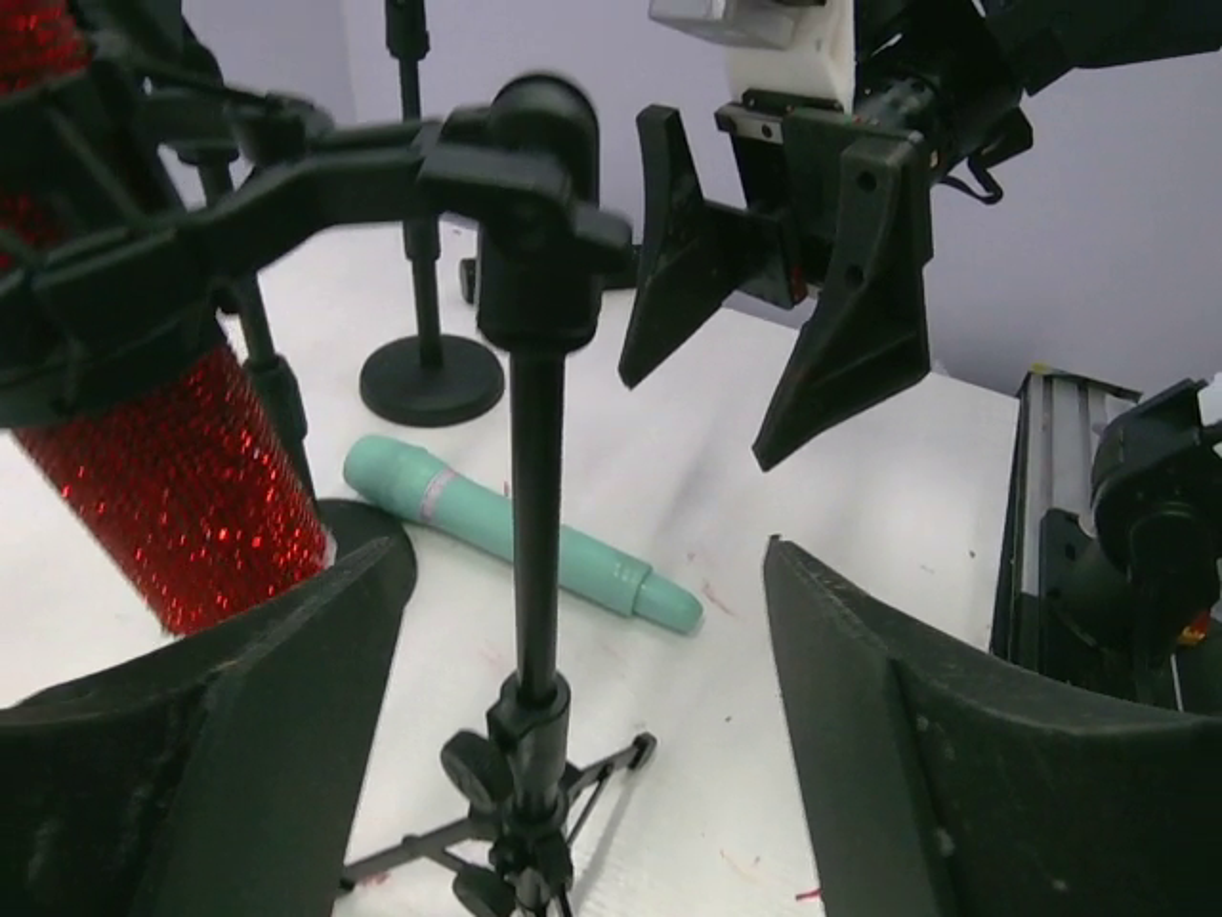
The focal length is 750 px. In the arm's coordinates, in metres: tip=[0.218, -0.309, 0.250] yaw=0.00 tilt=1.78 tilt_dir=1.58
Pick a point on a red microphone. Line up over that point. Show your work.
Red microphone: pixel (180, 478)
Going straight down, the gripper lands at: (584, 561)
Offset right in the picture ≈ -0.075 m
Offset up in the picture ≈ 0.001 m
Picture right, in the arm's axes = (cos(yaw), sin(yaw)) = (cos(0.00), sin(0.00)) = (1.000, 0.000)
Picture up, in the arm's axes = (-sin(yaw), cos(yaw)) = (0.000, 1.000)
Move = offset right * picture right + offset up * picture up = -0.075 * (1.000, 0.000) + 0.001 * (0.000, 1.000) = (-0.075, 0.001) m
New position = tip + move = (0.218, -0.309) + (-0.075, 0.001) = (0.143, -0.308) m
Length of the move = sqrt((-0.075)^2 + 0.001^2) = 0.075 m
Already lined up (within 0.02 m)? 0.075 >= 0.02, so no
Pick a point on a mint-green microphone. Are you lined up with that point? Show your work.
Mint-green microphone: pixel (396, 476)
Going straight down, the gripper lands at: (584, 561)
Offset right in the picture ≈ -0.112 m
Offset up in the picture ≈ 0.243 m
Picture right, in the arm's axes = (cos(yaw), sin(yaw)) = (cos(0.00), sin(0.00)) = (1.000, 0.000)
Picture up, in the arm's axes = (-sin(yaw), cos(yaw)) = (0.000, 1.000)
Move = offset right * picture right + offset up * picture up = -0.112 * (1.000, 0.000) + 0.243 * (0.000, 1.000) = (-0.112, 0.243) m
New position = tip + move = (0.218, -0.309) + (-0.112, 0.243) = (0.106, -0.066) m
Length of the move = sqrt((-0.112)^2 + 0.243^2) = 0.268 m
Lined up (within 0.02 m)? 0.268 >= 0.02, so no
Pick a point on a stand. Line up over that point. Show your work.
Stand: pixel (426, 381)
Going straight down, the gripper lands at: (584, 561)
Offset right in the picture ≈ -0.121 m
Offset up in the picture ≈ 0.376 m
Picture right, in the arm's axes = (cos(yaw), sin(yaw)) = (cos(0.00), sin(0.00)) = (1.000, 0.000)
Picture up, in the arm's axes = (-sin(yaw), cos(yaw)) = (0.000, 1.000)
Move = offset right * picture right + offset up * picture up = -0.121 * (1.000, 0.000) + 0.376 * (0.000, 1.000) = (-0.121, 0.376) m
New position = tip + move = (0.218, -0.309) + (-0.121, 0.376) = (0.097, 0.067) m
Length of the move = sqrt((-0.121)^2 + 0.376^2) = 0.395 m
Already lined up (within 0.02 m)? 0.395 >= 0.02, so no
